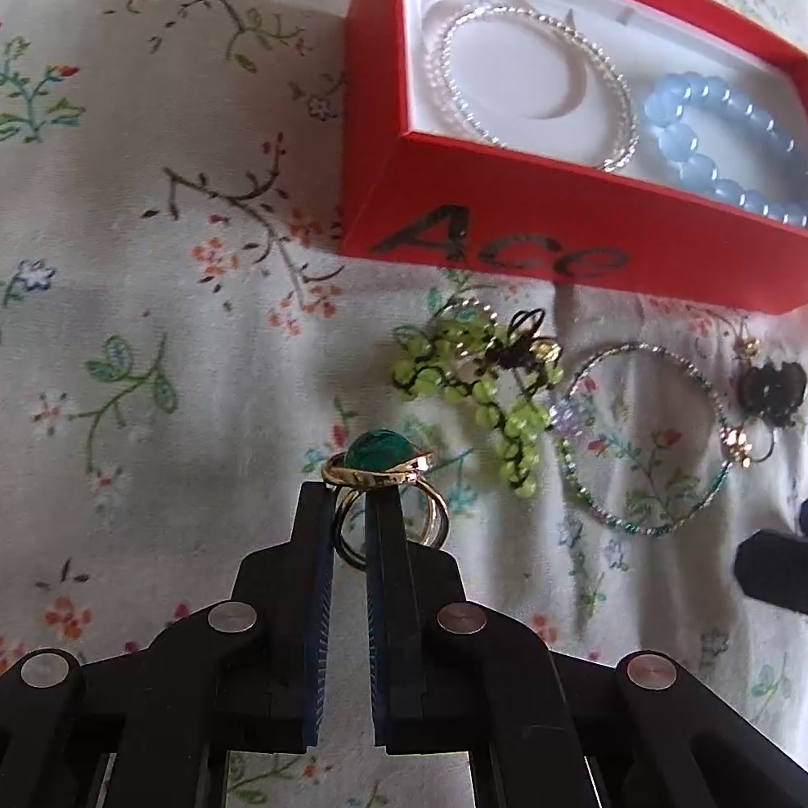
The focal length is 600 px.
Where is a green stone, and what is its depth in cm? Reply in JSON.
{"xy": [380, 449], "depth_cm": 12.4}
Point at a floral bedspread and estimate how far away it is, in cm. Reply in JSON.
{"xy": [39, 327], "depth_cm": 12.6}
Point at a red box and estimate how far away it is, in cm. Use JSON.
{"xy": [421, 198], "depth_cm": 13.2}
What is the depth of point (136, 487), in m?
0.126
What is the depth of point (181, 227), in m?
0.143
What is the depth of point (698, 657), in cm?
14.3
